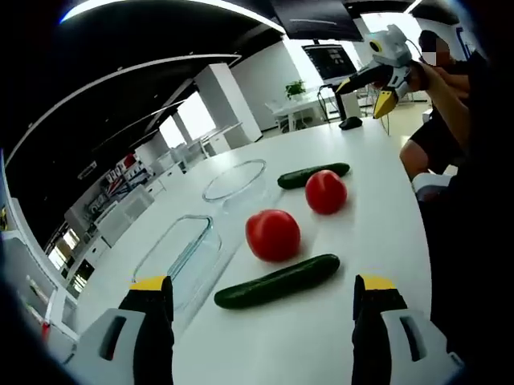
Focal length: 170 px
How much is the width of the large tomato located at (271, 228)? approximately 2.7 in
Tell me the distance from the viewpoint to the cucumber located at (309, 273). approximately 6.4 in
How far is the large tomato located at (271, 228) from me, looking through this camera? approximately 7.9 in
